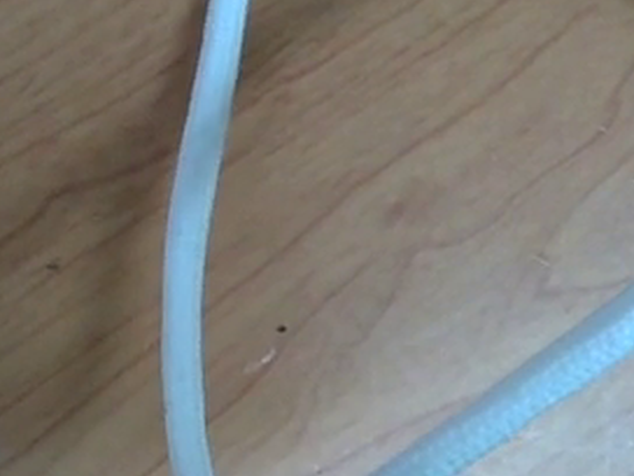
[request] camera to point <413, 383> distance pls
[reply] 14 centimeters.
[request] Point <24, 234> is less than 6.4 centimeters from camera, true? Reply YES or NO.
[reply] NO.
[request] What's the depth of point <467, 255> in this frame?
[reply] 14 centimeters.
